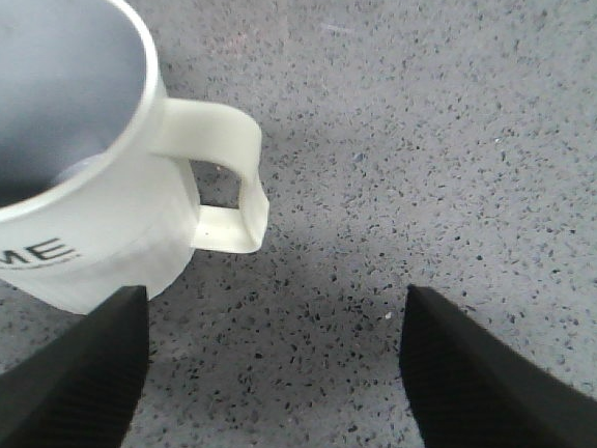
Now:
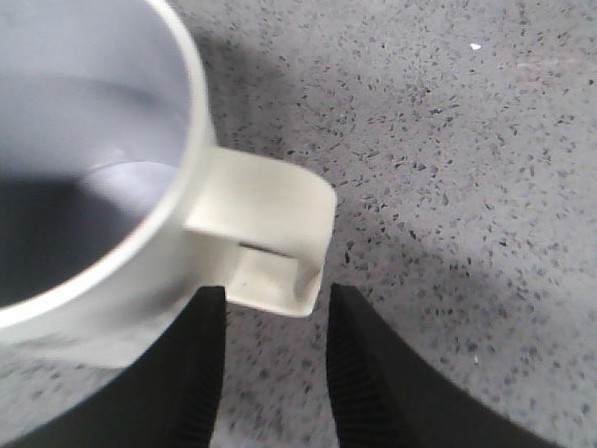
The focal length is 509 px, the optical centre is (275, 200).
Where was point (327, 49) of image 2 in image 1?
out of view
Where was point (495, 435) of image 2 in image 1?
on the gripper
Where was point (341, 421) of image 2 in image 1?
on the gripper
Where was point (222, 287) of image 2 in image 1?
on the gripper
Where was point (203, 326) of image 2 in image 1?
on the gripper
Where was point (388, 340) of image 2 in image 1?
on the gripper
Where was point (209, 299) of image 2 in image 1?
on the gripper
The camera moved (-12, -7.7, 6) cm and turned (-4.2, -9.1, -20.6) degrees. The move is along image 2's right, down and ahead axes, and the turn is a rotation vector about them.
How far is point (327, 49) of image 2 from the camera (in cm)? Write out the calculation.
Same point in image 1: out of view, so can't triangulate
Estimated depth ≈ 22.1 cm
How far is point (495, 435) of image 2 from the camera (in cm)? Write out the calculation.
Same point in image 1: it moves with the camera, so can't triangulate
Estimated depth ≈ 6.2 cm
